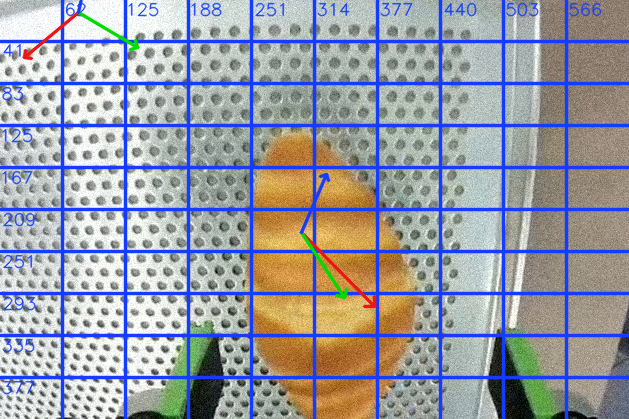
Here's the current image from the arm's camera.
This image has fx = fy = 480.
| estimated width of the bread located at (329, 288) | 0.066 m |
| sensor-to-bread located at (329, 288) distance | 0.171 m |
